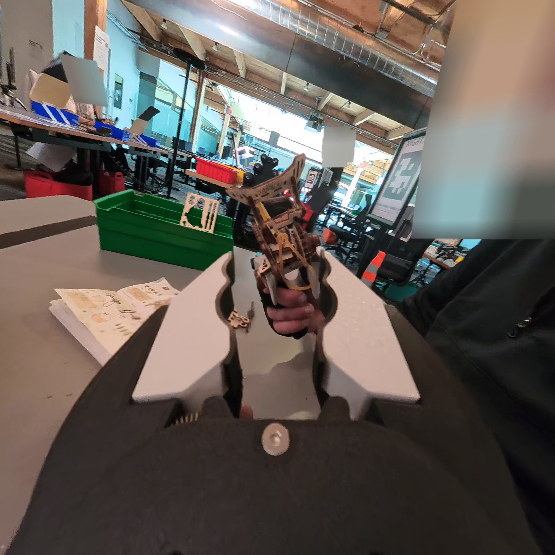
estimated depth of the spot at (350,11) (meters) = 3.1
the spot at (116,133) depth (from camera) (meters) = 2.6
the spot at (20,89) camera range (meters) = 4.7
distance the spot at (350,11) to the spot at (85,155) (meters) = 3.9
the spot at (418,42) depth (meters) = 3.2
